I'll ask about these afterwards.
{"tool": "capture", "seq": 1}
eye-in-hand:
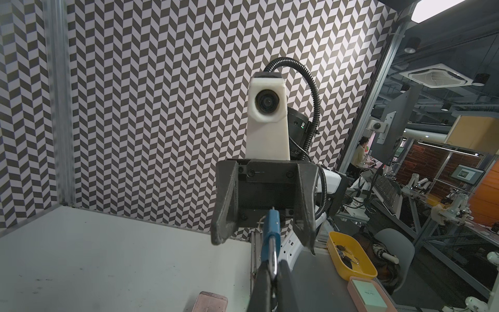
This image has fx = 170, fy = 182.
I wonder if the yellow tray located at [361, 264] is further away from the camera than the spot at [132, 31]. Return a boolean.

true

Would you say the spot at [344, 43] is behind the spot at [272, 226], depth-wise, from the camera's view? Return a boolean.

true

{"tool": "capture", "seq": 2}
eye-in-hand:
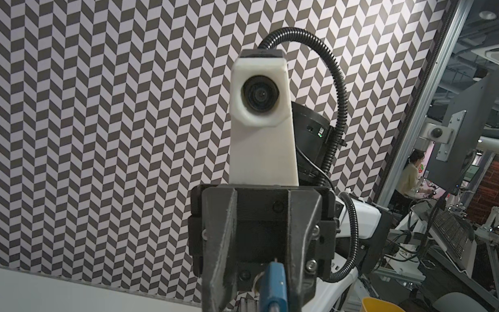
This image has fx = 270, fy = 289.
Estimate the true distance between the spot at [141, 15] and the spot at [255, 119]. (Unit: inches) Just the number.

22.5

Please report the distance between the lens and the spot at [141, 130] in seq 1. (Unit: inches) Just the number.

24.4

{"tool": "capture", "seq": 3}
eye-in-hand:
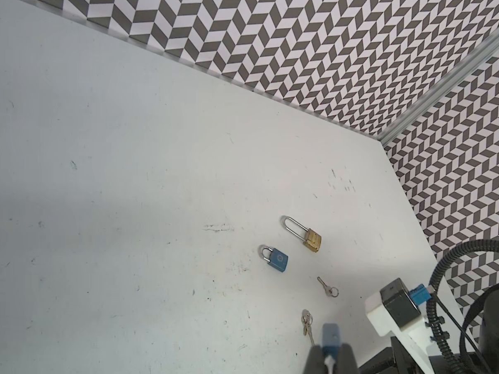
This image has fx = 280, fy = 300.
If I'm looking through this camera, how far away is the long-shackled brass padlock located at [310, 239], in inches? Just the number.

16.9

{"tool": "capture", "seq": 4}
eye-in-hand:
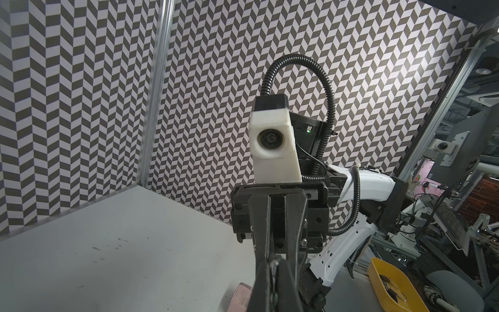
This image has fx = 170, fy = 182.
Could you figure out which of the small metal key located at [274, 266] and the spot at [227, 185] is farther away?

spot at [227, 185]

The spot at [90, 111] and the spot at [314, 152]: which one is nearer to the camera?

spot at [314, 152]

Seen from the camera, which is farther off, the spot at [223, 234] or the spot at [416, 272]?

spot at [416, 272]

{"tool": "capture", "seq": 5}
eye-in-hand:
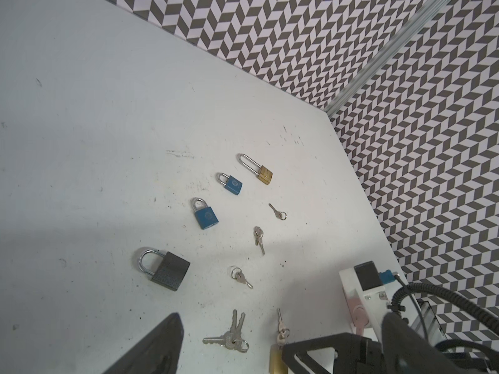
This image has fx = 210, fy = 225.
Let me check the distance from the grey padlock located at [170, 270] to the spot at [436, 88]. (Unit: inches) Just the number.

31.4

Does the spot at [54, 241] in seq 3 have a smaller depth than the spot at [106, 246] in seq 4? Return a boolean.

true

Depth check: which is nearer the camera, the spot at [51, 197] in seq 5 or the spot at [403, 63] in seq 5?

spot at [51, 197] in seq 5

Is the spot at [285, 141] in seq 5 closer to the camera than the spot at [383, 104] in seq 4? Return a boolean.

true

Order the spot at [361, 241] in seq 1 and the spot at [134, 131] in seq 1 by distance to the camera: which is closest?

spot at [134, 131] in seq 1

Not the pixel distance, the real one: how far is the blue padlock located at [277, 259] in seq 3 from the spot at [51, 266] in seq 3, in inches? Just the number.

8.9

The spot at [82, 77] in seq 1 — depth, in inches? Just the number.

21.7

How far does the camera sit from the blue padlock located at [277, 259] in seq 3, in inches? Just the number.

15.0

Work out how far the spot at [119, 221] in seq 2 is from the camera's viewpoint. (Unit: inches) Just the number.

27.9

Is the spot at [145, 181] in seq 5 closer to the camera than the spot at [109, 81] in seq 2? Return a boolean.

true

